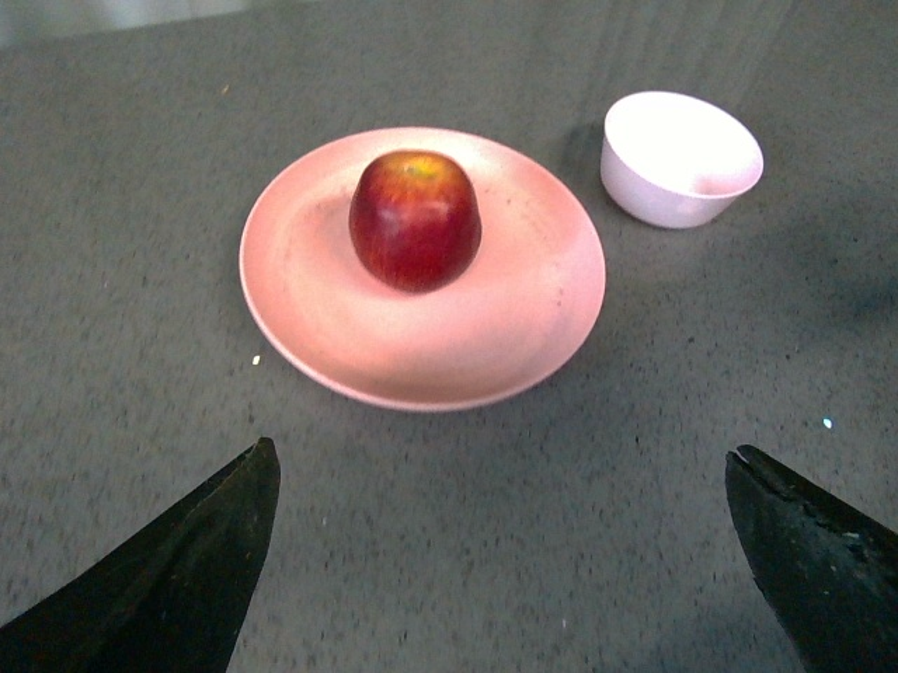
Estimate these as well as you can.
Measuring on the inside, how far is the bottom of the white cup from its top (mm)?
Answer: 39
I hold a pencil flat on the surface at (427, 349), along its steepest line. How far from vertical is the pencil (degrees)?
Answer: 88
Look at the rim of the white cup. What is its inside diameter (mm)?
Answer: 114
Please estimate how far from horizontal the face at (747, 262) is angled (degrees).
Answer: 0
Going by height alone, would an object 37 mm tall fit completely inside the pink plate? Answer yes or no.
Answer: No
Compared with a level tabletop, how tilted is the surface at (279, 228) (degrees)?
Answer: 47
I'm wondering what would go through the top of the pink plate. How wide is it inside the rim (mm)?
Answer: 215
